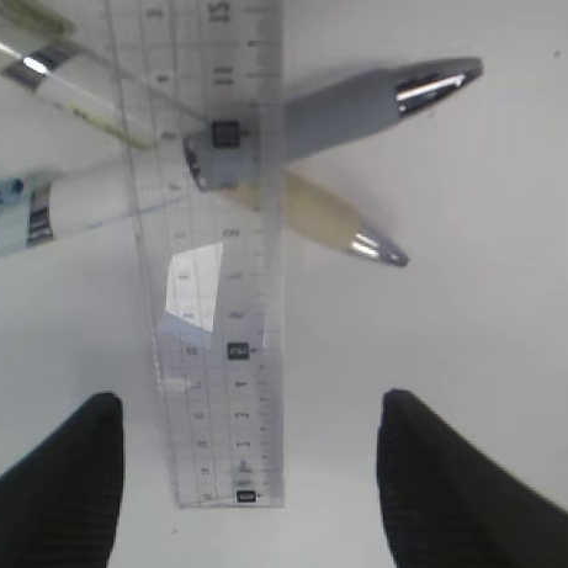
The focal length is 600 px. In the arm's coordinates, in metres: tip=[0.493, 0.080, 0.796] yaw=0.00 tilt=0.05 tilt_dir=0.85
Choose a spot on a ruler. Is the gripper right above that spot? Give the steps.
Ruler: at (206, 56)
Going straight down, the gripper lands at: (248, 376)
Error right in the image: about -0.009 m
Error up in the image: about 0.071 m
Image right, in the arm's axes = (cos(yaw), sin(yaw)) = (cos(0.00), sin(0.00)) = (1.000, 0.000)
Image up, in the arm's axes = (-sin(yaw), cos(yaw)) = (0.000, 1.000)
Move = error right * image right + error up * image up = -0.009 * (1.000, 0.000) + 0.071 * (0.000, 1.000) = (-0.009, 0.071) m
Target = tip + move = (0.493, 0.080) + (-0.009, 0.071) = (0.484, 0.151) m
Distance to move = sqrt((-0.009)^2 + 0.071^2) = 0.072 m
Lined up (within 0.02 m)? 0.072 >= 0.02, so no
